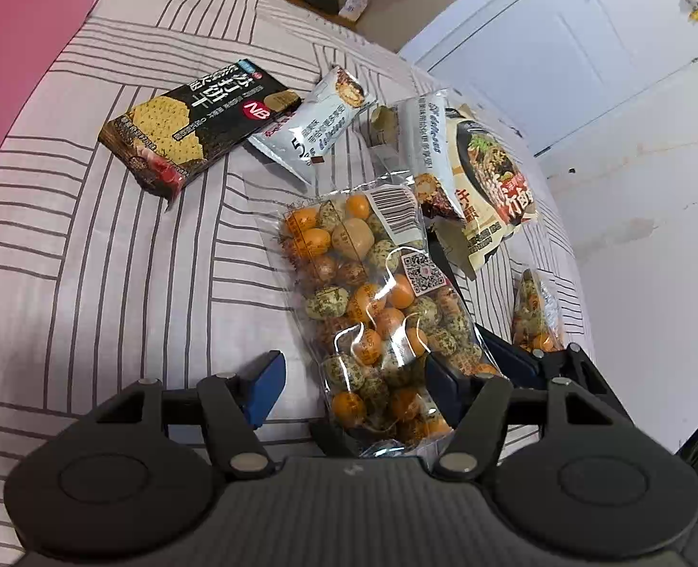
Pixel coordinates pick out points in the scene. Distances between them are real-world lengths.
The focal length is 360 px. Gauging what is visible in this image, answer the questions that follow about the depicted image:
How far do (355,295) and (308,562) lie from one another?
13.3cm

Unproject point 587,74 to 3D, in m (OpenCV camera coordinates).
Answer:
(1.021, -0.886, 1.076)

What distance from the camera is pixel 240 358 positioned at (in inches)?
5.87

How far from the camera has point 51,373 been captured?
9.9 centimetres

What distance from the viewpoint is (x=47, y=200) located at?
0.116 m

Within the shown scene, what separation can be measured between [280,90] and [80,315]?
0.588 feet

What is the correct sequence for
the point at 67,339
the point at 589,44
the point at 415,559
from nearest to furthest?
1. the point at 415,559
2. the point at 67,339
3. the point at 589,44

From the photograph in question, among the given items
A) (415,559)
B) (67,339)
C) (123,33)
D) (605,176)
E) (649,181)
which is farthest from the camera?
(605,176)

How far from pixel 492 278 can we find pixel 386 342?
17.6 centimetres

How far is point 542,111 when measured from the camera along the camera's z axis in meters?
1.316

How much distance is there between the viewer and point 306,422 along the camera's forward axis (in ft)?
0.507

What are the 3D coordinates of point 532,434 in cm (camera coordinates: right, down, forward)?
(15.2, 12.6, 24.9)

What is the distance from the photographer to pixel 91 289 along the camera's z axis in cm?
12.1

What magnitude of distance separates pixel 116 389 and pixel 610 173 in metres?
1.869

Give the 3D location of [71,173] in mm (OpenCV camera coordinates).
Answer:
(-133, -52, 127)

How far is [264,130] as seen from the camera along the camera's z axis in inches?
7.72

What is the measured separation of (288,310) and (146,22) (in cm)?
23.4

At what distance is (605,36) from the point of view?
34.18 inches

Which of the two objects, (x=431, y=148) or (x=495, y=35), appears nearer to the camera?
(x=431, y=148)

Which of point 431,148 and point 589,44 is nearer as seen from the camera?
point 431,148

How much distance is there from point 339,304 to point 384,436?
66 mm

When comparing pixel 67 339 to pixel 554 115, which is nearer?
pixel 67 339

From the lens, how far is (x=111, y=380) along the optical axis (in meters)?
0.114
